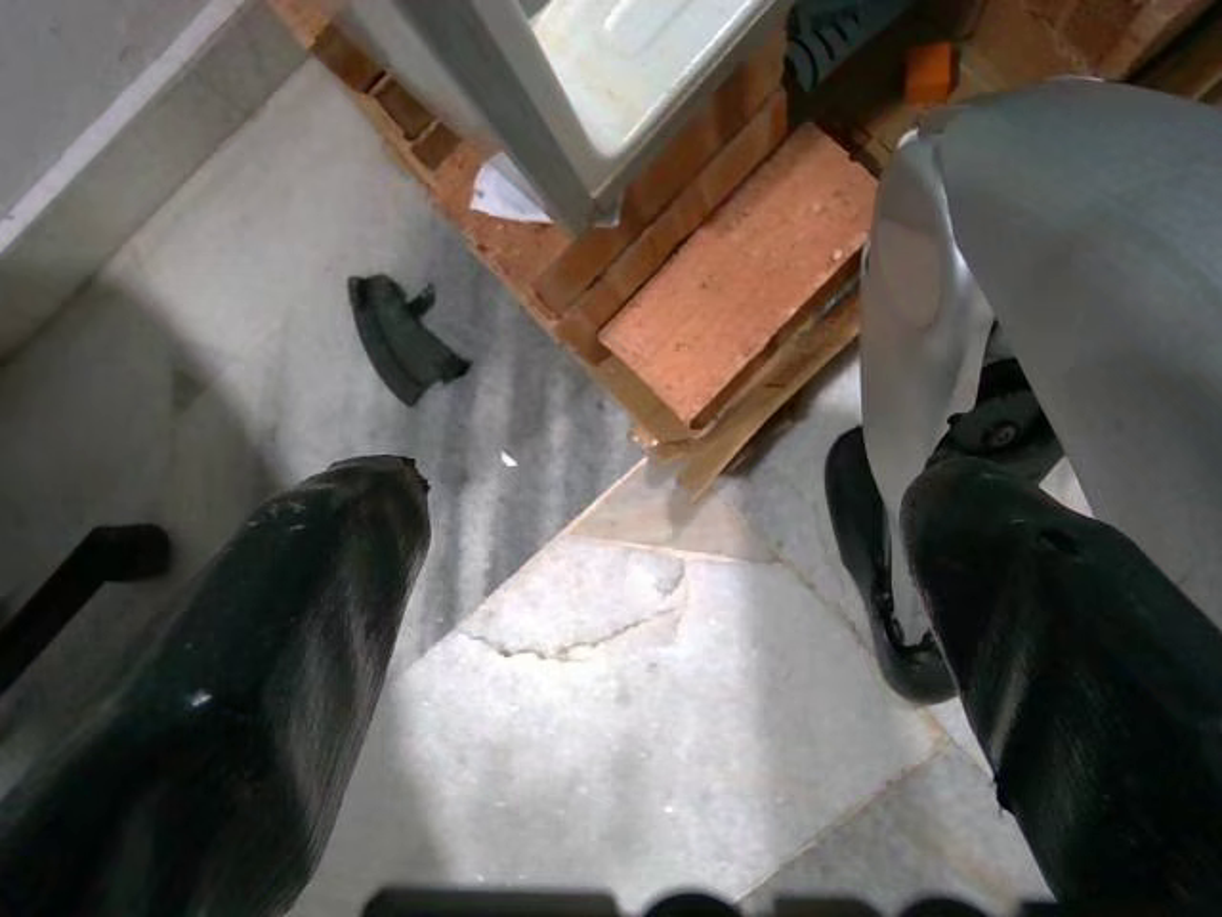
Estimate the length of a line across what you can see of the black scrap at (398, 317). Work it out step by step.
Actual size ~ 11.4 cm
Edges: (377, 275), (432, 386)
Apparent size = sqrt((432 - 377)**2 + (386 - 275)**2) = 124 px
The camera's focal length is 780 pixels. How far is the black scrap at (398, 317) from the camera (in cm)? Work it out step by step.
Depth = focal length * actual size / apparent size = 780 * 11.4 / 124 = 71.7 cm
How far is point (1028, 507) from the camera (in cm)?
7.9
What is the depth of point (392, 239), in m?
0.69
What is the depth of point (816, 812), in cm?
56.1
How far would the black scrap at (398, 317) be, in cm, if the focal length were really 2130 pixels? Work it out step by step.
Depth = focal length * actual size / apparent size = 2130 * 11.4 / 124 = 195.8 cm
